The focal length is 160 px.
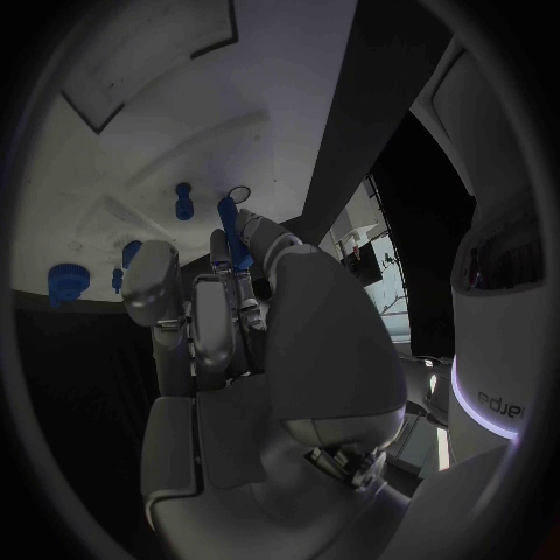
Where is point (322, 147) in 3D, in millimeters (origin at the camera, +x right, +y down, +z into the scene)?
(44, -100, 125)

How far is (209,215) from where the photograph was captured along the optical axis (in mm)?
149

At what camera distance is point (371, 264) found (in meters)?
1.505

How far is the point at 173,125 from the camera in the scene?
0.195 ft

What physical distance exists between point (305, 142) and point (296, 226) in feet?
0.587

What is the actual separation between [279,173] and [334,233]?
1.642m

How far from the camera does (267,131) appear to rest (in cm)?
9.0

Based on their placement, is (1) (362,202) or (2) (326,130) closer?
(2) (326,130)

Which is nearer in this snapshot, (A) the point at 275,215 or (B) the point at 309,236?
(A) the point at 275,215

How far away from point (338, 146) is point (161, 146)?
15.1 cm

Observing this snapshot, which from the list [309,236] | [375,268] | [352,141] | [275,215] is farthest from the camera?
[375,268]

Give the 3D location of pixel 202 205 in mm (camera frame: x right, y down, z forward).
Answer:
(-68, -55, 131)

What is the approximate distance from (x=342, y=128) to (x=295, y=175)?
6.1cm

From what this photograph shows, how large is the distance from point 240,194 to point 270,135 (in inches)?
2.20

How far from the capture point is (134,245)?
11.8cm

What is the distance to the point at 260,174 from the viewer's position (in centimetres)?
12.7

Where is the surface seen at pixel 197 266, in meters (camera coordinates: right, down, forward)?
(-0.142, -0.019, 0.266)

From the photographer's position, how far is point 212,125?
2.79 inches

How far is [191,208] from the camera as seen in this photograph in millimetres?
100

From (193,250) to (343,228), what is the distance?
160.8 centimetres

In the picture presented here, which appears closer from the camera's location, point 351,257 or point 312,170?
point 312,170

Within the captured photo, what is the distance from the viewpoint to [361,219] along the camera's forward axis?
1.503 meters

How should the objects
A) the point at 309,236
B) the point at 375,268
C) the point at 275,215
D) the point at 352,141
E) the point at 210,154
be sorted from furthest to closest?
the point at 375,268, the point at 309,236, the point at 275,215, the point at 352,141, the point at 210,154
